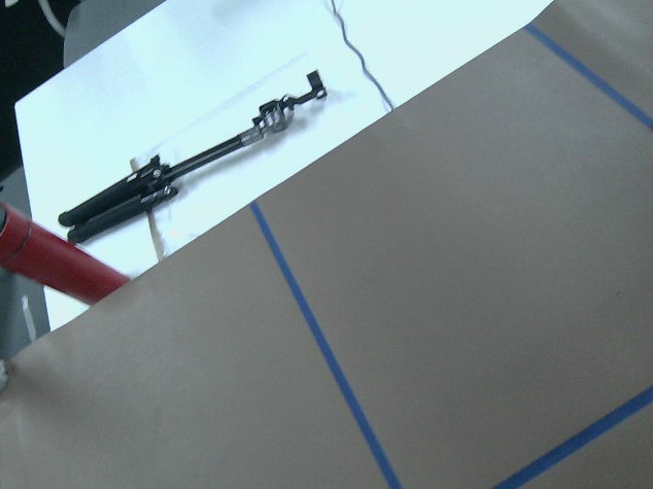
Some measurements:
Locate the red cylinder with one point. Write "N/A" for anything that's not in the picture.
Answer: 48,266
